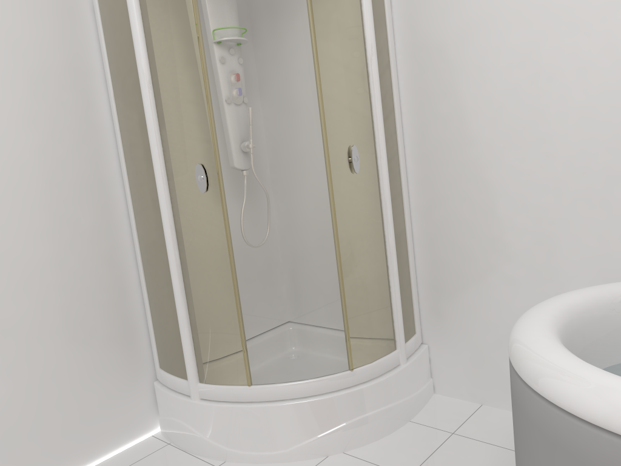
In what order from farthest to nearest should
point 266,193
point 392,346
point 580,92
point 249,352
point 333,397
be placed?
point 249,352 > point 266,193 > point 392,346 > point 333,397 > point 580,92

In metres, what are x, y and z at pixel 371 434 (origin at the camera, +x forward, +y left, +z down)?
(2.14, -0.24, 0.80)

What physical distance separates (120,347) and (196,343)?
41cm

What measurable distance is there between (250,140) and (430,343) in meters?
1.24

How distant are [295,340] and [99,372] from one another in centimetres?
108

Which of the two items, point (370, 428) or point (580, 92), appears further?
point (370, 428)

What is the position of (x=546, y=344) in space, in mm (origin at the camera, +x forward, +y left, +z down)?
(1270, -556, 264)

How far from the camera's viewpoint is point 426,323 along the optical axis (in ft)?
8.05

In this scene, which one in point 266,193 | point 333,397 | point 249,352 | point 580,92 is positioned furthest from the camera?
point 249,352

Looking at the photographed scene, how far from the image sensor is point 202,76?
6.28 feet

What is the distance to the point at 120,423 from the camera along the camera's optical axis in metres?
2.32

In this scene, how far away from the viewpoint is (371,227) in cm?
214

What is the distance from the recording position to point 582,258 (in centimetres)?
195

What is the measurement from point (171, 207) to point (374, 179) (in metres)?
0.80

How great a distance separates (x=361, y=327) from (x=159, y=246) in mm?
868

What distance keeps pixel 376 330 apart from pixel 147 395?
1.08 m

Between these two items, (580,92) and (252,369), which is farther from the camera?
(252,369)

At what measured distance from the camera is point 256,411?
2067mm

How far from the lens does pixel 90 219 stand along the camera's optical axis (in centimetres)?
221

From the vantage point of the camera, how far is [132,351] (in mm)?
2358

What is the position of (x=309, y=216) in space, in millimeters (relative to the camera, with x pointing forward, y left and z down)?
(2790, 5, -87)

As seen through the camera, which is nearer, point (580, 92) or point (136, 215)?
point (580, 92)

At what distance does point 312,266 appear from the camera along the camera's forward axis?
9.33 ft
